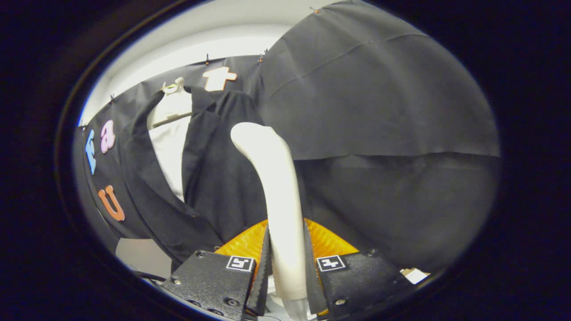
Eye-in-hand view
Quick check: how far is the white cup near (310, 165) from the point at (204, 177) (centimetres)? no white cup visible
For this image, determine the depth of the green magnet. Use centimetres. green magnet not found
Determine whether the point at (215, 121) is positioned farther from the camera than the white garment steamer. Yes or no? yes
